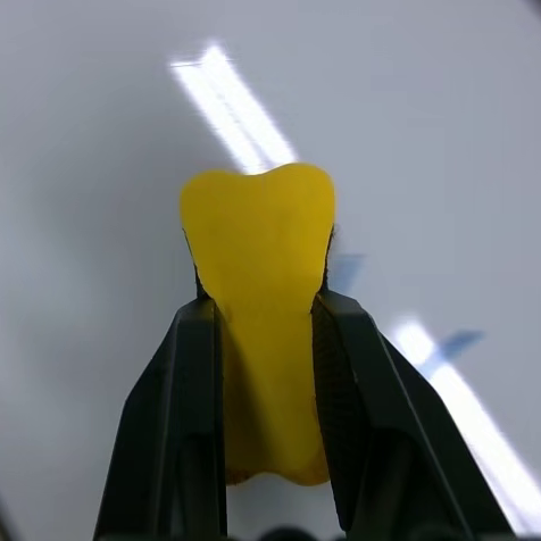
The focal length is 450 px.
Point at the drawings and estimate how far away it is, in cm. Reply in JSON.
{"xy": [348, 273], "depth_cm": 12.5}
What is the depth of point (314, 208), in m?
0.10
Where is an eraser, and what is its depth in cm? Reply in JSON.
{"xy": [259, 224], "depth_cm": 9.6}
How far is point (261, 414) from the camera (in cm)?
9.0
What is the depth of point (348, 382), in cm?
6.9
